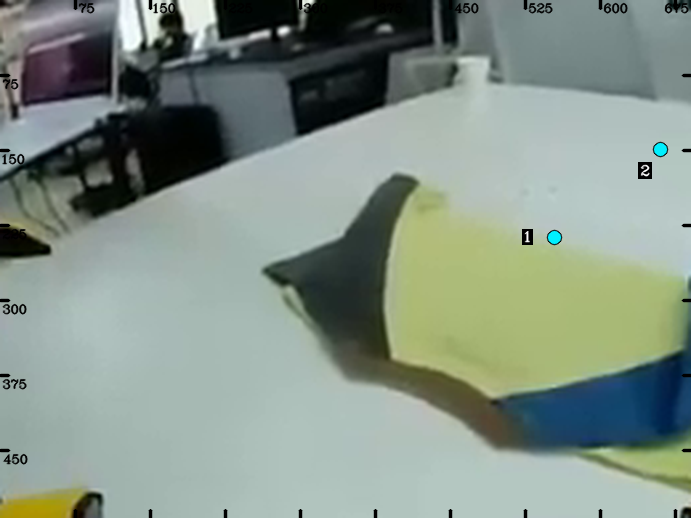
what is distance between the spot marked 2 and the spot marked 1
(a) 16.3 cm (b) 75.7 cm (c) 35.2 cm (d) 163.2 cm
(c)
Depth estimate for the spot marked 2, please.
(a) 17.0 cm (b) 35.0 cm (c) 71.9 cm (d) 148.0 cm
(c)
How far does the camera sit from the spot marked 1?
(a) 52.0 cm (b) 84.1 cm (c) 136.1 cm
(a)
